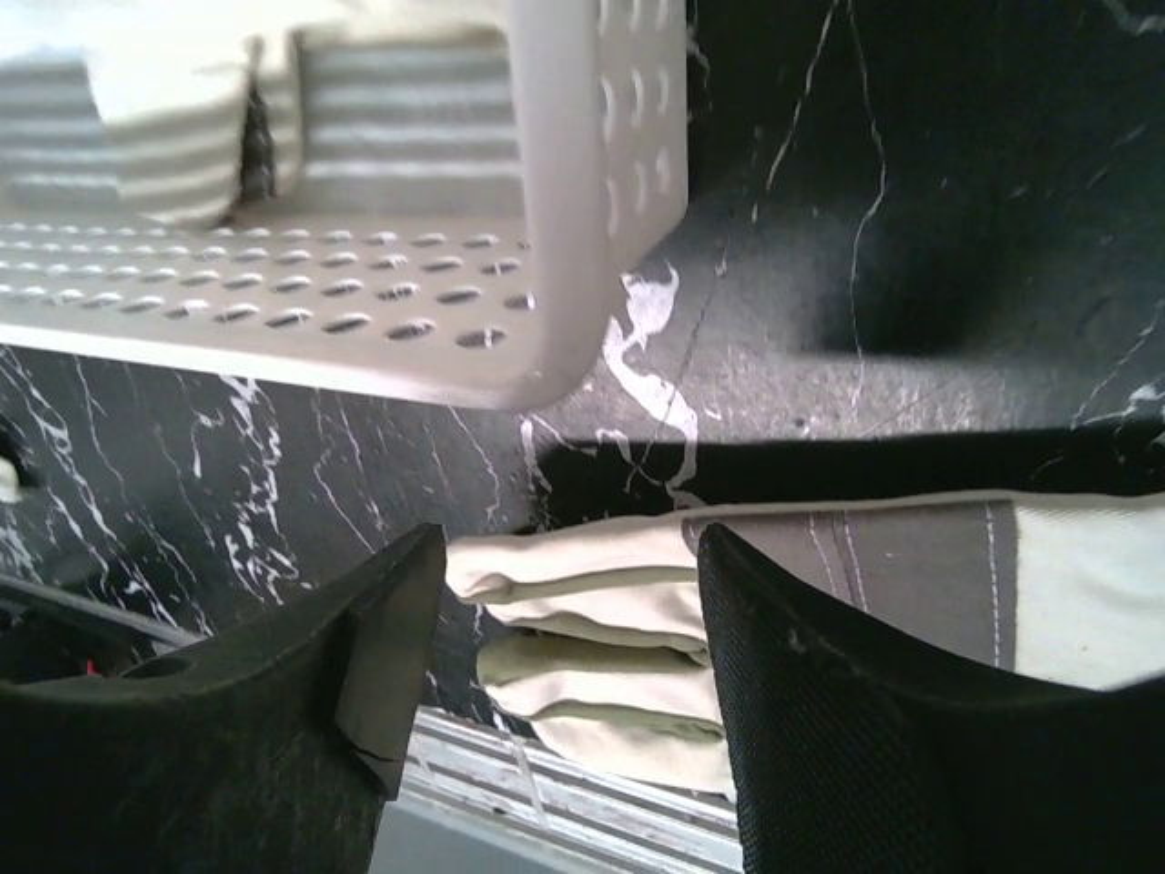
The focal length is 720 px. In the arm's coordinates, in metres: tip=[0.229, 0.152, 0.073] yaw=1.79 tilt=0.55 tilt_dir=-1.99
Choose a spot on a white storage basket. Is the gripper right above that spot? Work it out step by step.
White storage basket: at (439, 263)
Spot straight below the gripper: (674, 413)
Gap right in the picture ≈ -0.044 m
Gap up in the picture ≈ 0.047 m
Picture right, in the arm's axes = (cos(yaw), sin(yaw)) = (cos(1.79), sin(1.79)) = (-0.217, 0.976)
Picture up, in the arm's axes = (-sin(yaw), cos(yaw)) = (-0.976, -0.217)
Move = gap right × picture right + gap up × picture up = -0.044 × (-0.217, 0.976) + 0.047 × (-0.976, -0.217) = (-0.036, -0.053) m
New position = tip + move = (0.229, 0.152) + (-0.036, -0.053) = (0.193, 0.099) m
Distance to move = √((-0.036)² + (-0.053)²) = 0.064 m
Lined up (within 0.02 m)? 0.064 ≥ 0.02, so no
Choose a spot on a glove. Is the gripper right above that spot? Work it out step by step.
Glove: at (1042, 587)
Spot straight below the gripper: (674, 413)
Gap right in the picture ≈ 0.095 m
Gap up in the picture ≈ -0.019 m
Picture right, in the arm's axes = (cos(yaw), sin(yaw)) = (cos(1.79), sin(1.79)) = (-0.217, 0.976)
Picture up, in the arm's axes = (-sin(yaw), cos(yaw)) = (-0.976, -0.217)
Move = gap right × picture right + gap up × picture up = 0.095 × (-0.217, 0.976) + (-0.019) × (-0.976, -0.217) = (-0.002, 0.097) m
New position = tip + move = (0.229, 0.152) + (-0.002, 0.097) = (0.227, 0.249) m
Distance to move = √((-0.002)² + 0.097²) = 0.097 m
Lined up (within 0.02 m)? 0.097 ≥ 0.02, so no
